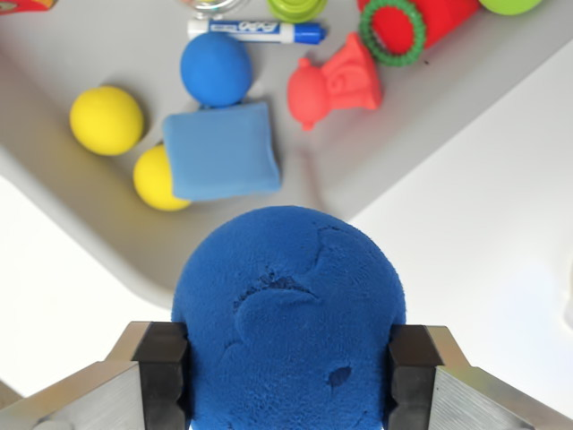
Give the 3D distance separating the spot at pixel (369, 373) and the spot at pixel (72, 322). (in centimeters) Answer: about 49.9 cm
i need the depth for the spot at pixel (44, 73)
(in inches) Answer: about 17.0 in
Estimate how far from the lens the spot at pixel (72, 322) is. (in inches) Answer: about 20.4 in
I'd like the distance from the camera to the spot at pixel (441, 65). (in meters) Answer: about 0.398 m
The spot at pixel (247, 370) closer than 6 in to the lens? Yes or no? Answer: yes
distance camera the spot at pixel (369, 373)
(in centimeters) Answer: about 10.4 cm
